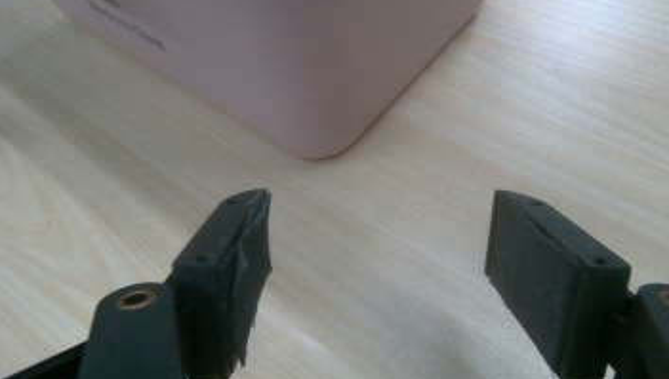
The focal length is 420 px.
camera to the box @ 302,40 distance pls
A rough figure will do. Roughly 12 cm.
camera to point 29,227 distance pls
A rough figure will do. Roughly 17 cm.
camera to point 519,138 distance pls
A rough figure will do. Roughly 17 cm.
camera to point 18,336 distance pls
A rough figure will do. Roughly 15 cm.
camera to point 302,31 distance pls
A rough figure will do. Roughly 12 cm.
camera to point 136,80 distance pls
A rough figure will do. Roughly 21 cm.
